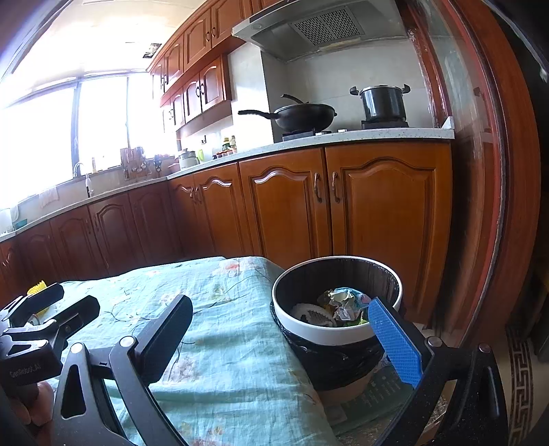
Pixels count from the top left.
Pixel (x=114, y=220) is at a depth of 1.29m.
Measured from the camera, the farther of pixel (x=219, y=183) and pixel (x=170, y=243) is pixel (x=170, y=243).
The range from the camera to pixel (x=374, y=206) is 0.70m.
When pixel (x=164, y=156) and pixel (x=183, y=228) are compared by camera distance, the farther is pixel (x=164, y=156).
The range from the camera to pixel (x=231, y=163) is 1.05m.
